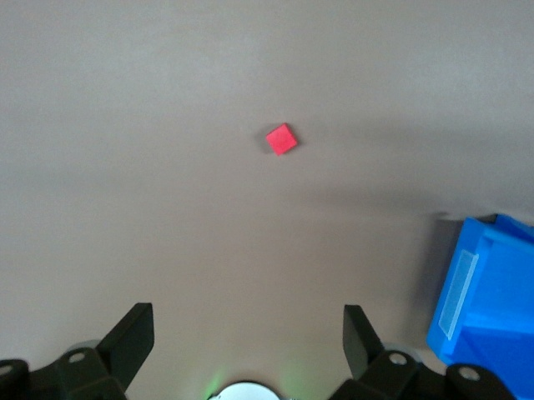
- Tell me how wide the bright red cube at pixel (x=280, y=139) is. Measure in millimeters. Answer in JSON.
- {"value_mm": 35}
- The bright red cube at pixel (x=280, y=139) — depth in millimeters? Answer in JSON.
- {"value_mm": 477}
